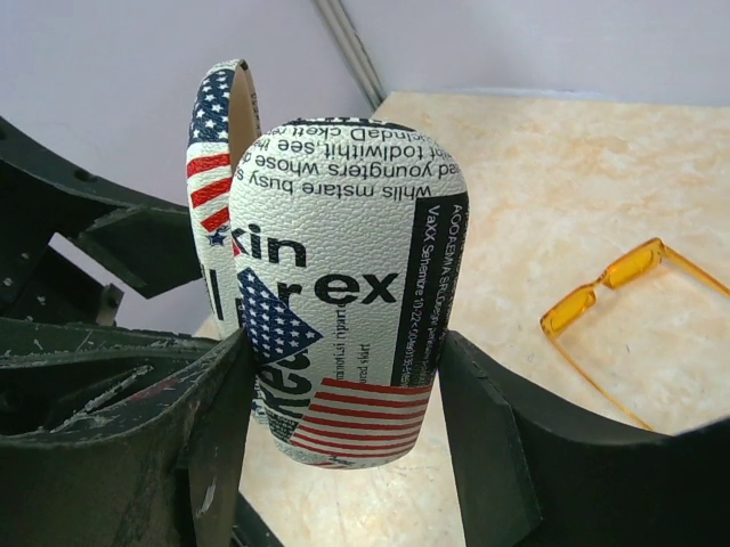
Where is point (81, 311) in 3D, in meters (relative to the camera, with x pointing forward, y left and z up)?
(0.193, 0.123, -0.015)

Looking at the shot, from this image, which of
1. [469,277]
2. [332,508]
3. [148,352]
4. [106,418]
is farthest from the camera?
[469,277]

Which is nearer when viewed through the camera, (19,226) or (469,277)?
(19,226)

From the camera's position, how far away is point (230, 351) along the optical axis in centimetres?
11.9

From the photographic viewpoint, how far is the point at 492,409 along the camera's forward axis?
95mm

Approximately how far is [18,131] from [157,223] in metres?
0.063

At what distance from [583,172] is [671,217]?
0.403 feet

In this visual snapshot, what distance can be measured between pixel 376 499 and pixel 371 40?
763mm

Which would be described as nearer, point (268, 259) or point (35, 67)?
point (268, 259)

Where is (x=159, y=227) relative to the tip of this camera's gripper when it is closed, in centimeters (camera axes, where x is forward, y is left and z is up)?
(4.0, 8.4, 4.1)

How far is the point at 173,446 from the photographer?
0.258ft

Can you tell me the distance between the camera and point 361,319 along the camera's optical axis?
0.119 meters

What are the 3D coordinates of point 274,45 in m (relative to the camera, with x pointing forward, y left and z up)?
(0.751, 0.153, 0.393)

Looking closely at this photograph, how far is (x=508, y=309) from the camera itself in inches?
20.24

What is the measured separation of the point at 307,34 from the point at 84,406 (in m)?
0.797

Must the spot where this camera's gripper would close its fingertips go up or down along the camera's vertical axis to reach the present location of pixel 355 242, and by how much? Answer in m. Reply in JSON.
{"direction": "up", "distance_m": 0.028}

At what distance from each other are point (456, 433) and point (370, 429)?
3.1 cm

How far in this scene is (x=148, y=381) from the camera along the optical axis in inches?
5.74

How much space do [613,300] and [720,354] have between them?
0.101m

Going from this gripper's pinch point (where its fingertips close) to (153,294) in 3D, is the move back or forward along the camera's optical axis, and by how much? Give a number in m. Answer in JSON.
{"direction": "forward", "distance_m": 0.071}

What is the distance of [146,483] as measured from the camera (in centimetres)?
6.9

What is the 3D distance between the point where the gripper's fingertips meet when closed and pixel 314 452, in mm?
44

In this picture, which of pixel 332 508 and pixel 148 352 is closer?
pixel 148 352

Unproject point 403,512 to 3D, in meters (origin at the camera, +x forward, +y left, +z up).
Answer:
(0.443, -0.038, -0.235)

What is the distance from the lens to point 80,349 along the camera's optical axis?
0.137 meters

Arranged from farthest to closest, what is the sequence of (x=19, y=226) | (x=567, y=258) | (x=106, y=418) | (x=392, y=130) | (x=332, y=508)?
(x=567, y=258), (x=332, y=508), (x=19, y=226), (x=392, y=130), (x=106, y=418)

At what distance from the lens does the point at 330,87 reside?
0.855 m
